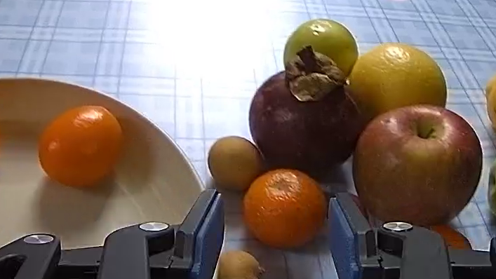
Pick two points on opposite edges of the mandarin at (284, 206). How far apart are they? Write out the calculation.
Real size ~ 3.7 cm
Opposite edges: (284, 168), (284, 249)
Size in pixels = 249 - 168 = 81 px
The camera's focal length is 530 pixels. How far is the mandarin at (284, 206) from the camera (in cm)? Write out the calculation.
Distance from the camera = focal length * real size / size in pixels = 530 * 3.7 / 81 = 24.2 cm
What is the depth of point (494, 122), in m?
0.325
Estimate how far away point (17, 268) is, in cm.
8.5
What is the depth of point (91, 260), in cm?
9.4
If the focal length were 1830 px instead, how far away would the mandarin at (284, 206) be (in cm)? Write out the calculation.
Distance from the camera = focal length * real size / size in pixels = 1830 * 3.7 / 81 = 83.6 cm
